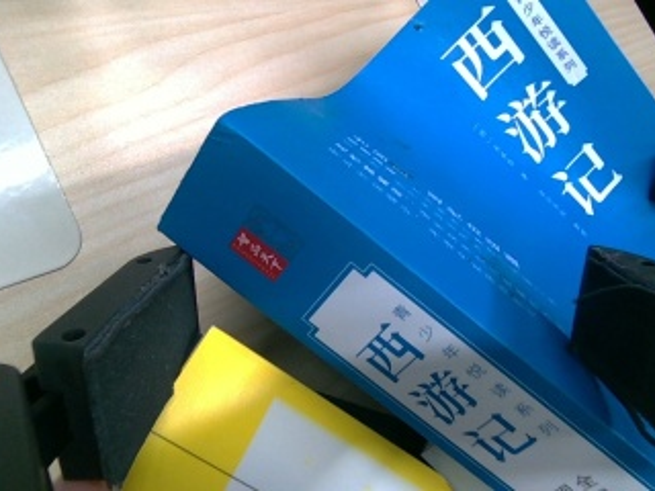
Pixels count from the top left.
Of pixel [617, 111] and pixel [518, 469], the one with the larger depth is pixel [617, 111].
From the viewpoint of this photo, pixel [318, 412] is 9.3 centimeters away.
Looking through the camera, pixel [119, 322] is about 6.5 centimeters away.
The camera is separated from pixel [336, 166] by 8.9 centimeters.
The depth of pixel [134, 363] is 6.8 centimeters.
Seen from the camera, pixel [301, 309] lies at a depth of 8.4 centimeters.
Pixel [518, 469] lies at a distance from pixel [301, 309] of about 5.3 centimeters.
